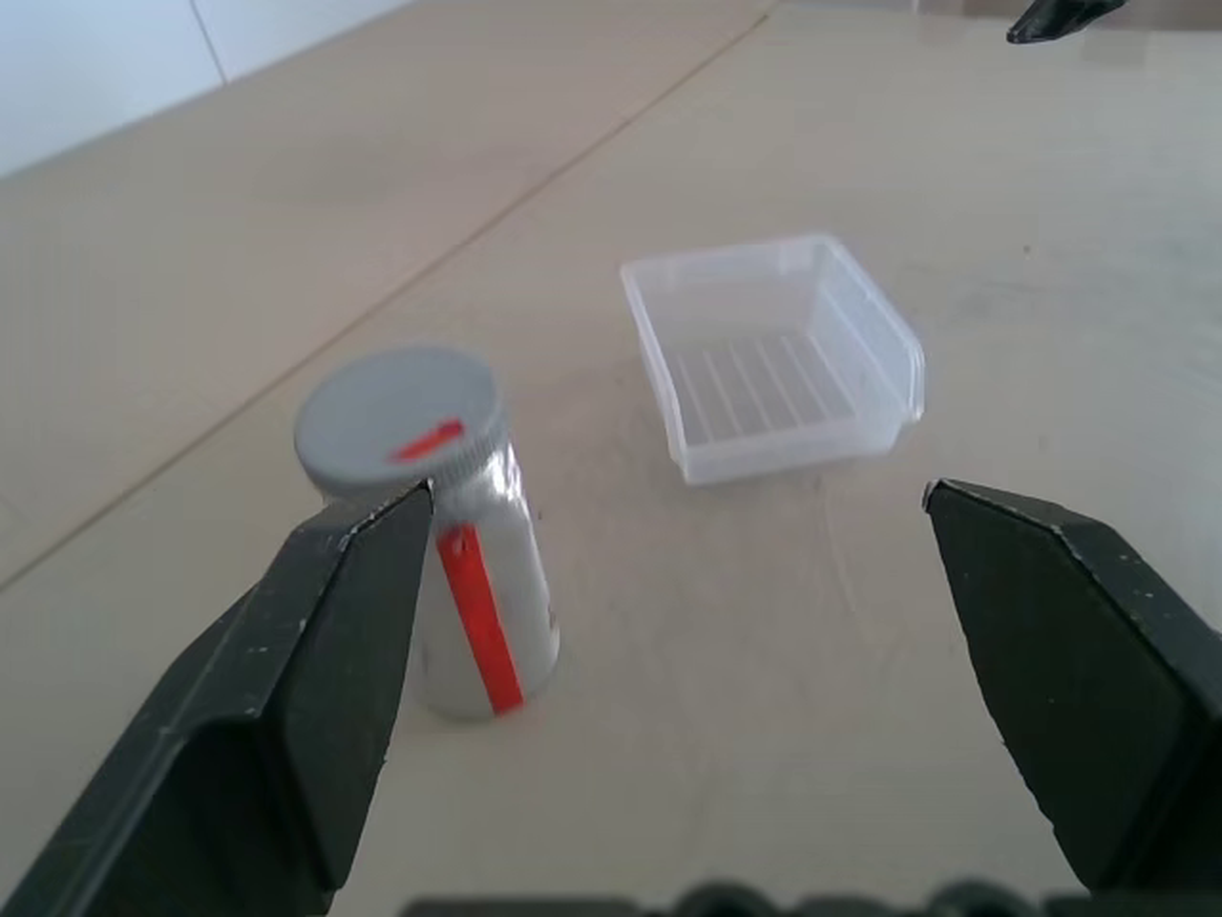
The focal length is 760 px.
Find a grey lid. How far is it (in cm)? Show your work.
Pixel: (409, 415)
Edges: (297, 430), (502, 409)
Size in pixels = sqrt((502 - 297)**2 + (430 - 409)**2) = 206 px
True size ~ 4.7 cm
Depth = focal length * true size / size in pixels = 760 * 4.7 / 206 = 17.3 cm
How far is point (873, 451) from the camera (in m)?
0.301
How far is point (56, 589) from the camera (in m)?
0.288
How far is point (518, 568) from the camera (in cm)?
20.7
